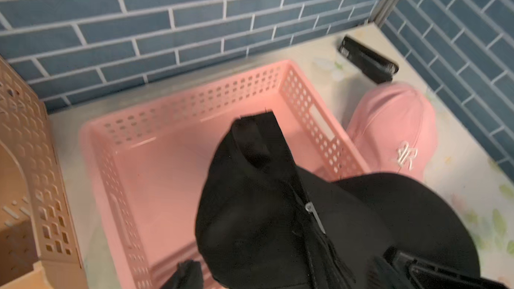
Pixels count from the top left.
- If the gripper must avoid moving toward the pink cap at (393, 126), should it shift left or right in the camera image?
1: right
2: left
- 2
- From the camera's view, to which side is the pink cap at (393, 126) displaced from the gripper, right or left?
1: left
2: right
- 2
